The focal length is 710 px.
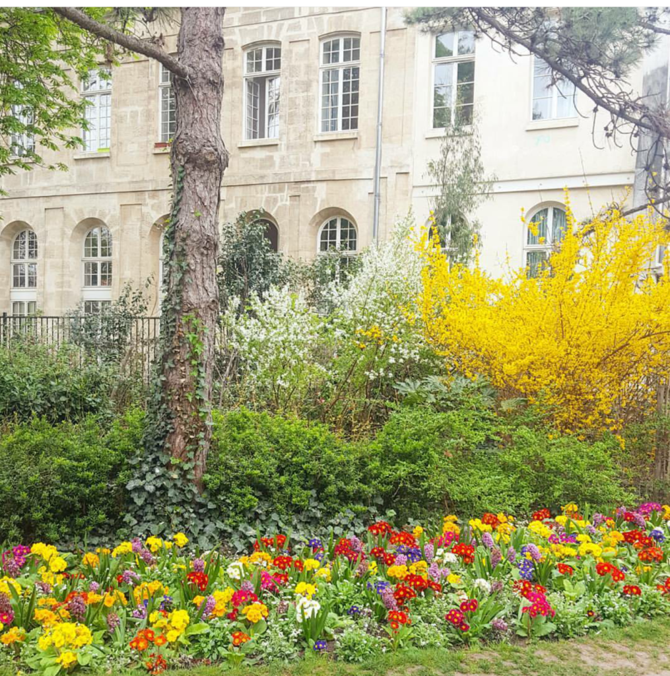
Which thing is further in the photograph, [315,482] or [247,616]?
[315,482]

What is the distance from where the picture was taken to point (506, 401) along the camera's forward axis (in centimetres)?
644

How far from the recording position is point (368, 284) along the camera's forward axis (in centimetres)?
821

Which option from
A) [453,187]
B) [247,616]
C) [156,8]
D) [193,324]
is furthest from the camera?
[453,187]

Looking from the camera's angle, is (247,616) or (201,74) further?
(201,74)

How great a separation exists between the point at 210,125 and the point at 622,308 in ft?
12.1

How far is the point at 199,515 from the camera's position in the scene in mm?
4867

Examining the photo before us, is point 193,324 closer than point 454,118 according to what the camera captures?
Yes

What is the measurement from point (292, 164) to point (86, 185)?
5135 millimetres

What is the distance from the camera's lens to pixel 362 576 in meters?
3.75

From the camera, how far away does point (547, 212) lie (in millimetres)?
12562

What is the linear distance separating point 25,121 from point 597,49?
1288cm

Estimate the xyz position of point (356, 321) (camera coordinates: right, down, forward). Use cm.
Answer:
(23, -19, 792)

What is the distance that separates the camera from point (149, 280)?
1367 centimetres

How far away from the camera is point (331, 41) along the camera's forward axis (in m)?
14.0

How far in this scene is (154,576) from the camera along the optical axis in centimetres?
375

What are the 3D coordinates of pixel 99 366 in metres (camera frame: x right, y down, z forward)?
(-2.97, 0.36, 8.98)

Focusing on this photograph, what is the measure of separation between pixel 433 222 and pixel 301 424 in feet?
11.3

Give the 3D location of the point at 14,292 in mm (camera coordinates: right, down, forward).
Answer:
(-7704, -1104, 17172)

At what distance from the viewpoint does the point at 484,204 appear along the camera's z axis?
12.3 metres

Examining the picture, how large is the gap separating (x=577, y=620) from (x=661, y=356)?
3.49 meters

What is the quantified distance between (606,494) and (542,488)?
45 centimetres

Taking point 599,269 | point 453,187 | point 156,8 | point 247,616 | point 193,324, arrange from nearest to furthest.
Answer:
point 247,616, point 193,324, point 599,269, point 156,8, point 453,187
